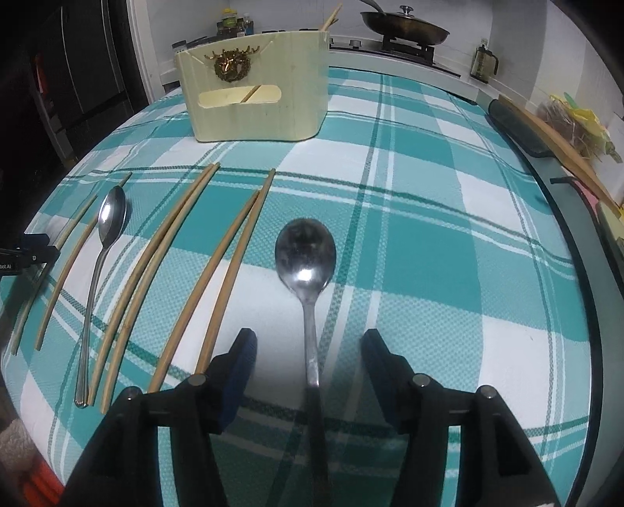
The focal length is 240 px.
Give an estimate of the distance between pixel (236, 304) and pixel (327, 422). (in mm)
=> Straight line: 83 millimetres.
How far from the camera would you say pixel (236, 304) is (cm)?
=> Roughly 13.6 centimetres from the viewpoint.
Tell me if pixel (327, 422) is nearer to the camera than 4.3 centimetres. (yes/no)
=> No.
